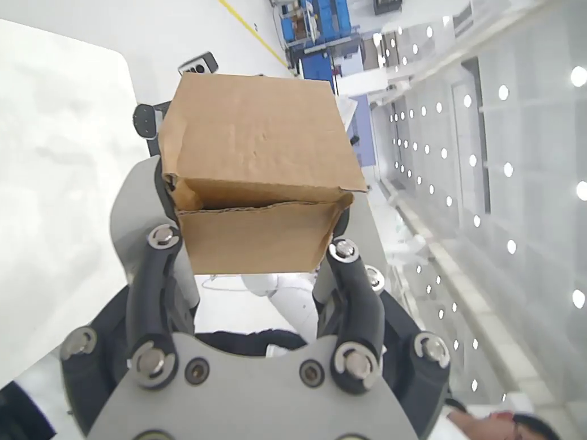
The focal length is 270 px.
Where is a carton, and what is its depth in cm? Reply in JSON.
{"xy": [257, 152], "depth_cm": 10.5}
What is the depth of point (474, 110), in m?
7.20
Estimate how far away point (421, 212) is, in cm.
896.8
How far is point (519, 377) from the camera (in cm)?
565.6
